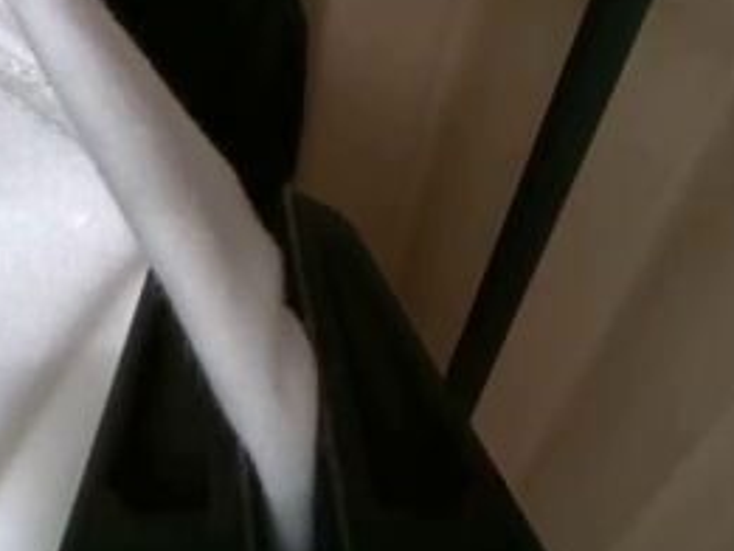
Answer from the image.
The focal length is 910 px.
Q1. Which is farther away in this picture, the surface at [620, 130] or the surface at [549, 409]?
A1. the surface at [549, 409]

Q2. Which is farther away in this picture, the surface at [361, 192] or the surface at [482, 57]?
A2. the surface at [361, 192]

Q3. Which is farther away in this picture, the surface at [662, 420] or the surface at [324, 122]?
A3. the surface at [662, 420]

Q4. Quick one: depth of the surface at [693, 378]?
A4. 93.3cm

Q5. Quick check: how far is the surface at [482, 57] from the surface at [324, 122]?
A5. 16.5cm

Q6. Work out how far the surface at [693, 378] is from the surface at [549, 409].
A6. 15.6cm

Q7. Say how far the surface at [662, 420] is from the surface at [361, 192].
A7. 38.4cm

